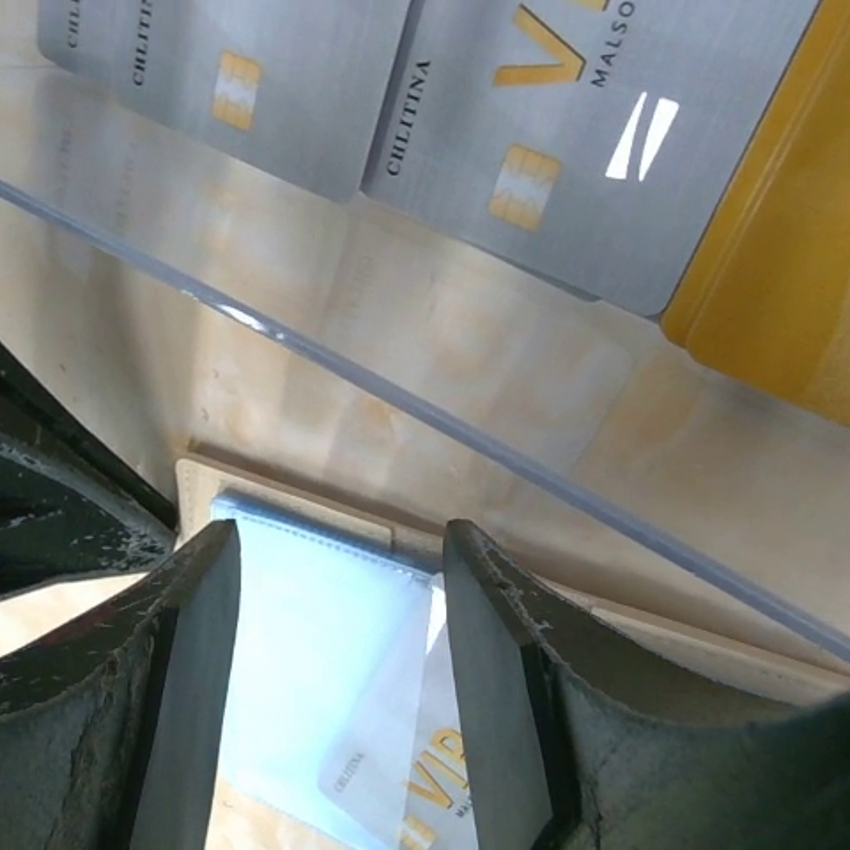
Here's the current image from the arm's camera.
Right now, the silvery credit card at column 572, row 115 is 0.08 metres from the gripper tips.
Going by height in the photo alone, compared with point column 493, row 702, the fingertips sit higher.
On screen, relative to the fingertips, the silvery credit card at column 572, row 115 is higher.
